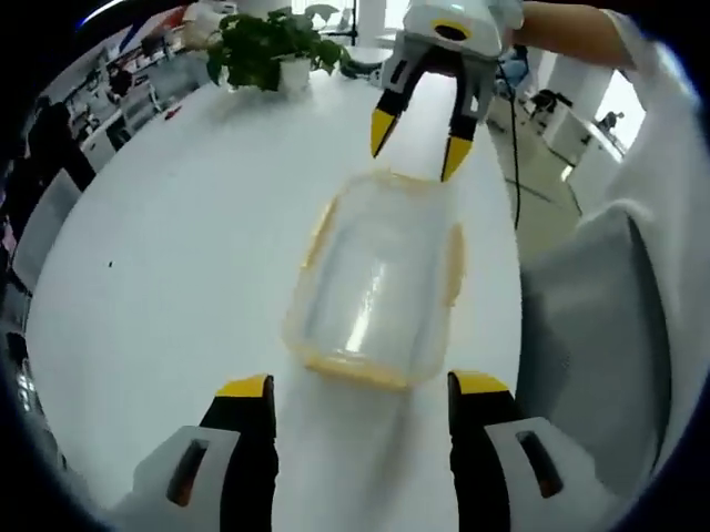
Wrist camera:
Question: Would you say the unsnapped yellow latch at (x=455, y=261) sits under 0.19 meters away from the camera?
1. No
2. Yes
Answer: 1.

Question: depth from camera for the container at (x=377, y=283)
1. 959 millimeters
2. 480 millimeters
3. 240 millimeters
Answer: 3.

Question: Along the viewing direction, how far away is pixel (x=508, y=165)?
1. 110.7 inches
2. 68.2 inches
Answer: 2.

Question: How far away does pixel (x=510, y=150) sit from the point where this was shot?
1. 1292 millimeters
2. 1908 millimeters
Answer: 2.

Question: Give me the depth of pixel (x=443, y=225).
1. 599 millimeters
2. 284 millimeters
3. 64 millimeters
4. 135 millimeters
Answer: 2.

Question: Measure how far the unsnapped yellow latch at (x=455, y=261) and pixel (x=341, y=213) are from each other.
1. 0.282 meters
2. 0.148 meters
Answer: 2.

